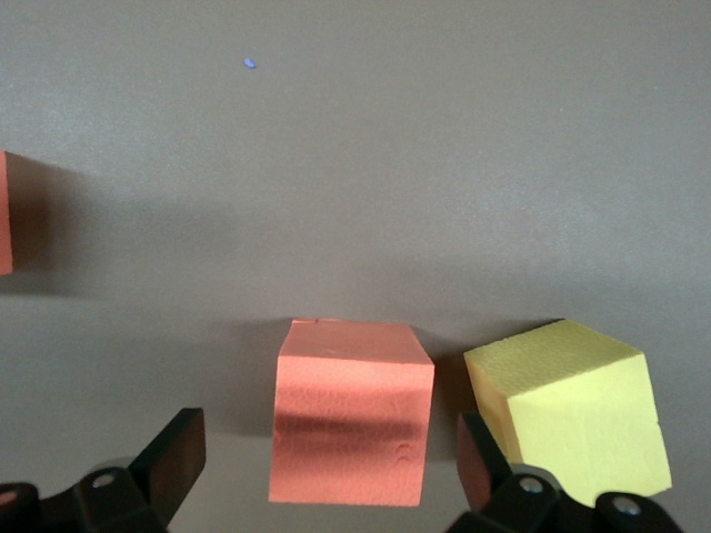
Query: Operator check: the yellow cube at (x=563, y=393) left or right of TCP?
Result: right
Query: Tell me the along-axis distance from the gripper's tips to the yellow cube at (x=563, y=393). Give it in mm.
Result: 6 mm
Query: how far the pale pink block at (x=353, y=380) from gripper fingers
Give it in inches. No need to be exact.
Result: 1 in
